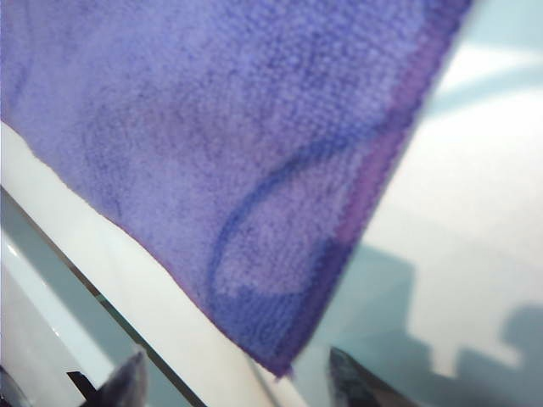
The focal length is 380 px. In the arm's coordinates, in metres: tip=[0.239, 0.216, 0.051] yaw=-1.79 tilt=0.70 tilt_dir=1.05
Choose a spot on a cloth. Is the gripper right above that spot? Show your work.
Cloth: at (232, 131)
Spot straight below the gripper: (281, 320)
Offset right in the image ~ -0.014 m
Offset up in the image ~ 0.052 m
Image right, in the arm's axes = (cos(yaw), sin(yaw)) = (cos(-1.79), sin(-1.79)) = (-0.217, -0.976)
Image up, in the arm's axes = (-sin(yaw), cos(yaw)) = (0.976, -0.217)
Move = offset right * image right + offset up * image up = -0.014 * (-0.217, -0.976) + 0.052 * (0.976, -0.217) = (0.054, 0.002) m
New position = tip + move = (0.239, 0.216) + (0.054, 0.002) = (0.293, 0.218) m
Length of the move = sqrt(0.054**2 + 0.002**2) = 0.054 m
Lined up (within 0.02 m)? 0.054 >= 0.02, so no
